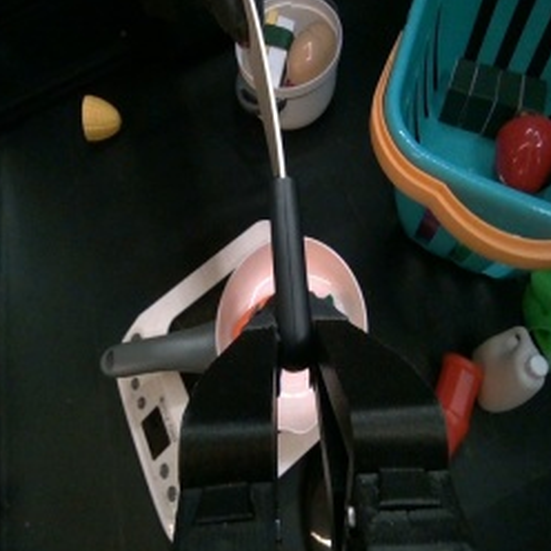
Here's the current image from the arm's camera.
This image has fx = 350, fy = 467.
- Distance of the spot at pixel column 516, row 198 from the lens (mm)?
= 203
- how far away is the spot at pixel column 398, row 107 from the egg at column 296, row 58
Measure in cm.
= 15.6
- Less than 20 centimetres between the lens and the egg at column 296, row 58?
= no
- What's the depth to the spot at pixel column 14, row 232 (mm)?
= 384
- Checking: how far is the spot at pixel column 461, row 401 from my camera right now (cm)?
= 26.6
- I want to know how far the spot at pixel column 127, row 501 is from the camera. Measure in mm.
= 277
